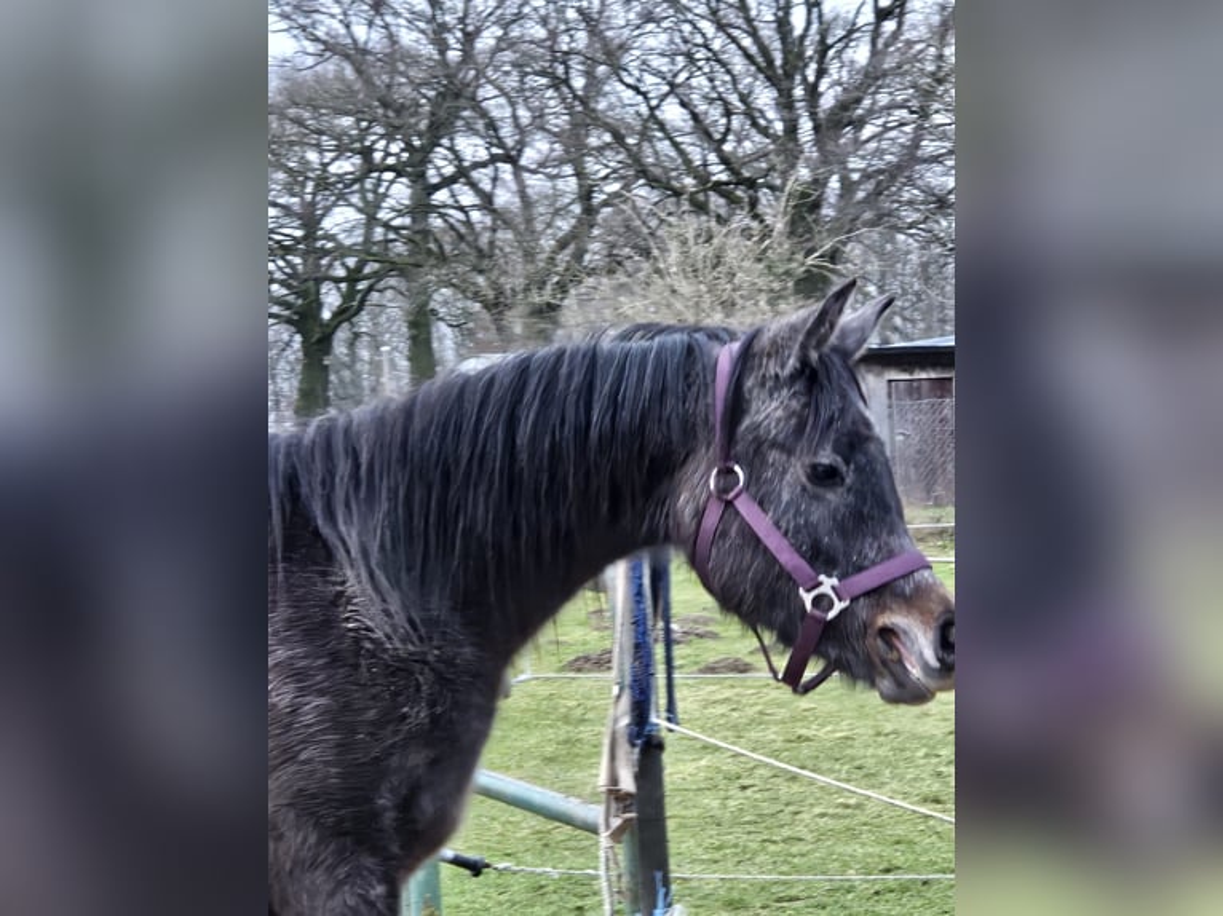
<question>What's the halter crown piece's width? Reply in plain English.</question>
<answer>Best guess: 0.31 meters.</answer>
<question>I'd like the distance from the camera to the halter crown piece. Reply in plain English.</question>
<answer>I'd estimate 1.90 meters.</answer>
